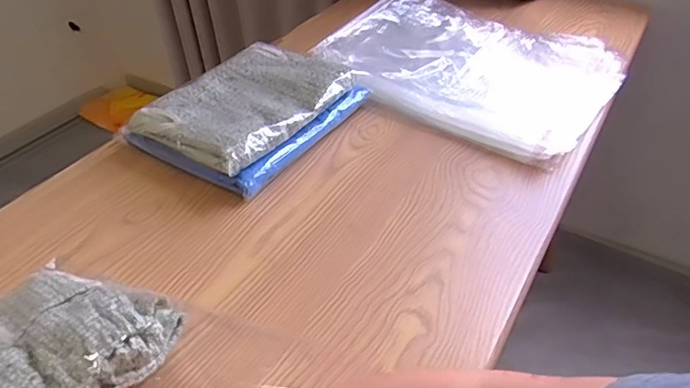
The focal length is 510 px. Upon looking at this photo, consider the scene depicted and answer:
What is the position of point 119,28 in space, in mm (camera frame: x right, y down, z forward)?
(-922, -676, 2074)

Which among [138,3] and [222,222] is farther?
[138,3]

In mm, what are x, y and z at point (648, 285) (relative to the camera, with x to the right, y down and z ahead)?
(840, 253, 1403)

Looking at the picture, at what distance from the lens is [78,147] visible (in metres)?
1.910

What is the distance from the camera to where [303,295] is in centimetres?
51.8

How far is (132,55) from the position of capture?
85.18 inches

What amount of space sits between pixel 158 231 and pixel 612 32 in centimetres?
98.5

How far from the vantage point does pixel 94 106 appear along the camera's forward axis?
2200 millimetres

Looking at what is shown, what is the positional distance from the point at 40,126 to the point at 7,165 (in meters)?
0.538

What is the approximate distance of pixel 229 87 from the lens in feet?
2.404

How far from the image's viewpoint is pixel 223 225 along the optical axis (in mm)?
599

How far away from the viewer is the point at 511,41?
88.1 cm

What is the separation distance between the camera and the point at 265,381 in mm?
446

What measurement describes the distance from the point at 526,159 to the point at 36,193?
0.634 metres

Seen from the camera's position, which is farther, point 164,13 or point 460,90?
point 164,13

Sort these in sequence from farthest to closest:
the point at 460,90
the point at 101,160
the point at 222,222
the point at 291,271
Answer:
the point at 460,90 → the point at 101,160 → the point at 222,222 → the point at 291,271

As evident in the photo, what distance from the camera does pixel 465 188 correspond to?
25.32 inches

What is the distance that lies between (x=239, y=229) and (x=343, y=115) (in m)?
0.249

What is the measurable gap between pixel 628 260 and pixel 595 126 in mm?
823

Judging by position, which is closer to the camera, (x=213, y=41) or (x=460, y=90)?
(x=460, y=90)

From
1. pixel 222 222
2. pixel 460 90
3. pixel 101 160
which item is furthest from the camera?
pixel 460 90

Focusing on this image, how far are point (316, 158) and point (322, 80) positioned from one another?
120 millimetres

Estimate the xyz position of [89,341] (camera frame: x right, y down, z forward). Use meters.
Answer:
(-0.202, 0.117, 0.401)
